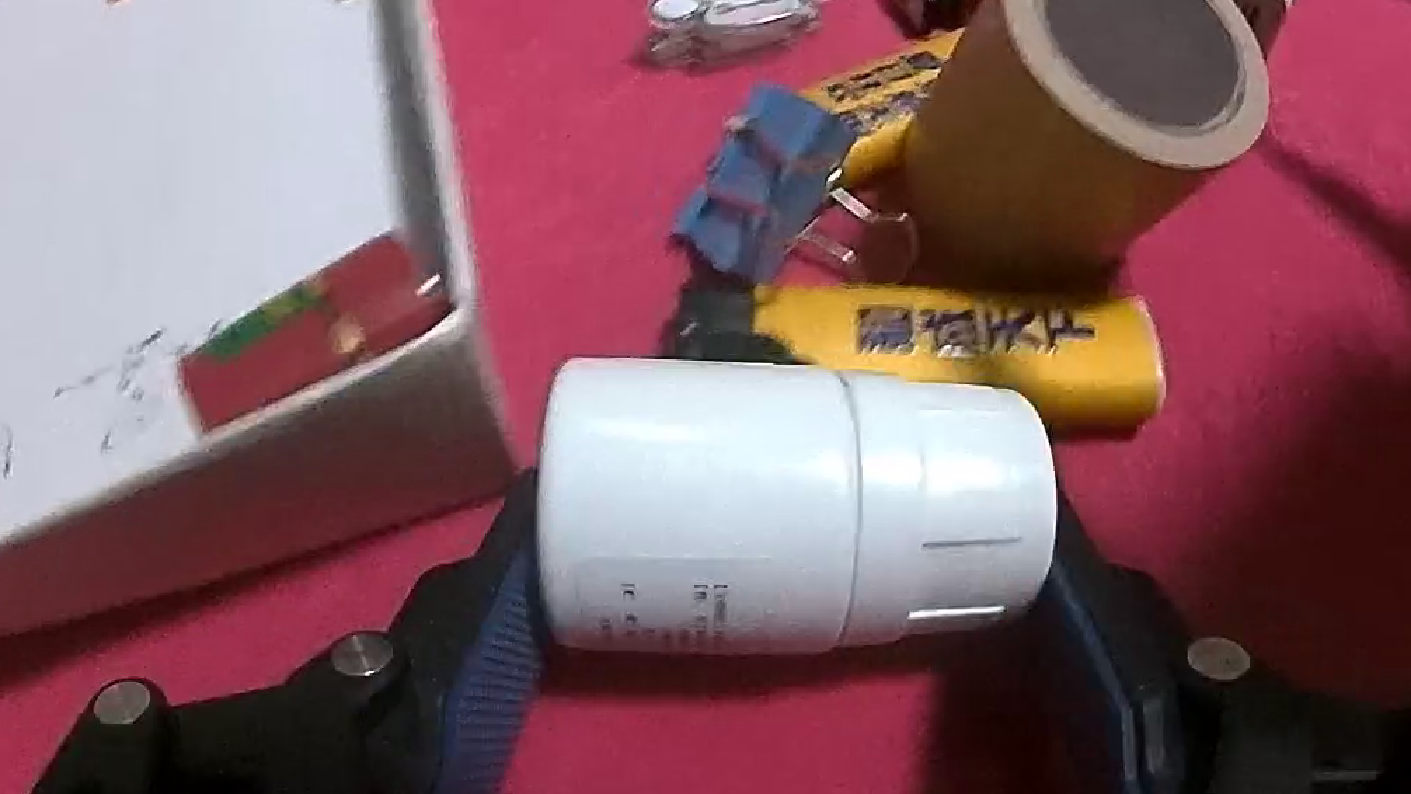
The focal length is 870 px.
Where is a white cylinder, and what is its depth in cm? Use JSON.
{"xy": [713, 508], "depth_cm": 8.8}
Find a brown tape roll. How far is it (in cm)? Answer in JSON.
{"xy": [1126, 135], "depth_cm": 11.2}
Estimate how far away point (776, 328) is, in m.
0.130
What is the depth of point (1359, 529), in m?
0.124
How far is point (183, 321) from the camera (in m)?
0.134
